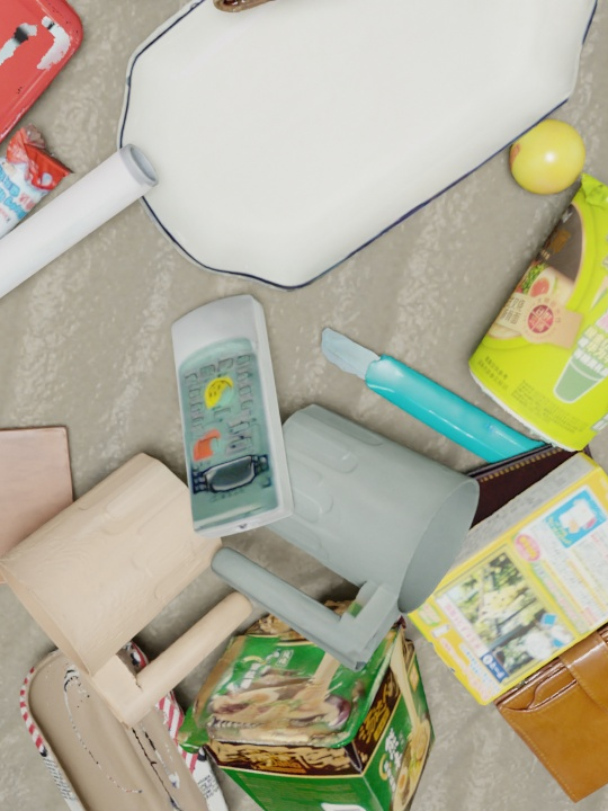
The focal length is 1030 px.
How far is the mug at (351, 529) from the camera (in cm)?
57.2
